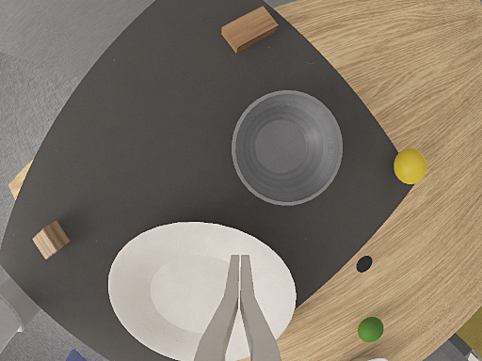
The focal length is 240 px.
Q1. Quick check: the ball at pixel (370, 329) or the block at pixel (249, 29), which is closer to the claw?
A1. the block

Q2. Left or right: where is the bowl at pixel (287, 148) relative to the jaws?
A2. right

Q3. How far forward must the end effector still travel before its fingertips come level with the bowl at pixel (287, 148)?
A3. 12.0cm

